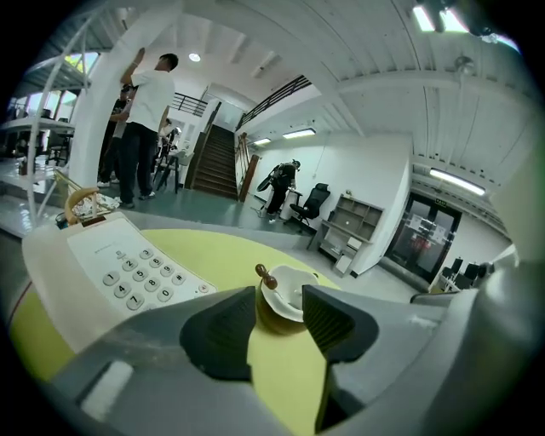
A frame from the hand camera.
nearer of point (355, 155) and point (240, 185): point (355, 155)
point (341, 152) z-depth: 2.44 m
point (325, 192) distance from point (290, 247): 1.35 m
depth order point (295, 117) vs point (305, 254) - farther: point (295, 117)
range to point (290, 247): 2.24 m
point (325, 192) z distance from camera: 2.54 m
